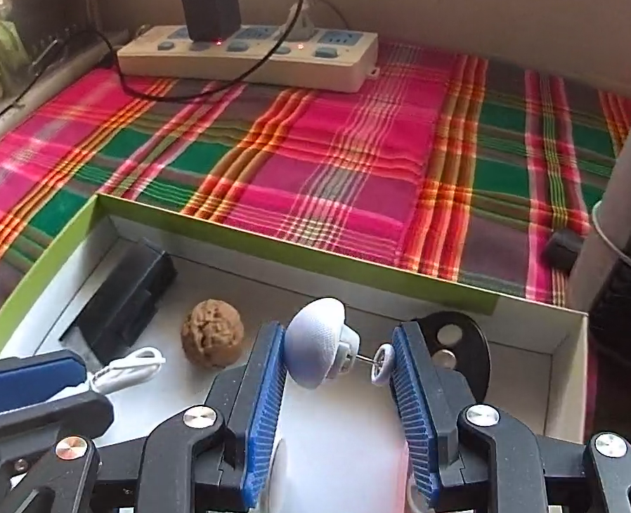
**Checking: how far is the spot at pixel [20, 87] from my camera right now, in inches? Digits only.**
15.9

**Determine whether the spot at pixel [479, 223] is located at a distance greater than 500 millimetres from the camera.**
no

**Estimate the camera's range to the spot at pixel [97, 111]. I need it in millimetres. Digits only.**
344

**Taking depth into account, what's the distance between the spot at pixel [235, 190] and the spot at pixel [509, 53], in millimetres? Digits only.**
295

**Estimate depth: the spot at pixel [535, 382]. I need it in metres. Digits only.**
0.161

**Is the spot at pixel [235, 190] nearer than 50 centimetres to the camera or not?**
yes

